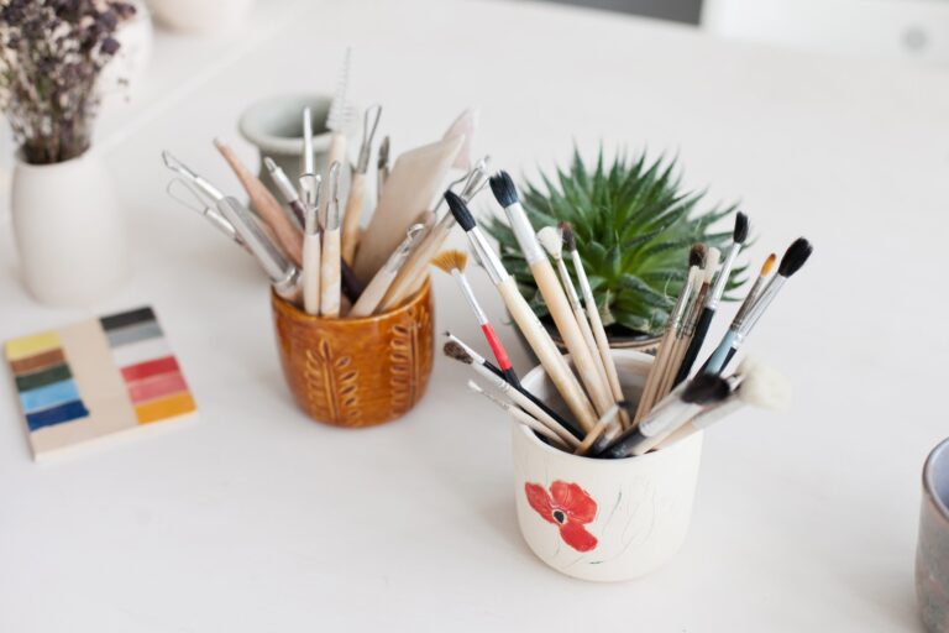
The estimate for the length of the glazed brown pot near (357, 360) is 9 centimetres.
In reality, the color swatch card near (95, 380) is 10 centimetres wide.
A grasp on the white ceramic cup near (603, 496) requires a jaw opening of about 10 centimetres.
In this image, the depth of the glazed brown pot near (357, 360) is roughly 96 centimetres.
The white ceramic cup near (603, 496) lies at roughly 85 centimetres from the camera.
